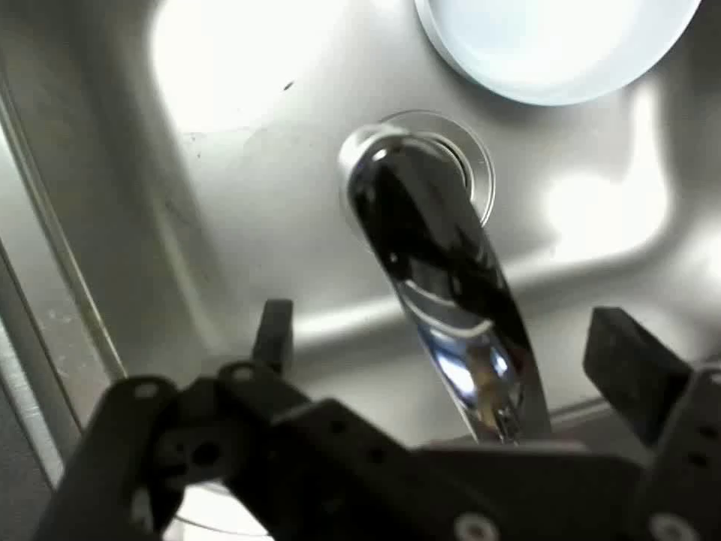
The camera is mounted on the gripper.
Please report how much more distance separates the camera from the spot at pixel 573,67 than from the spot at pixel 312,424. Use centimetres.

30.4

Give the depth of the spot at pixel 23,403 relative to the camera. Use centimetres.

25.8

Estimate depth: the spot at pixel 85,44. Use centimetres.

33.3

Depth reading at the pale bowl at 554,52? Use centimetres.

40.0

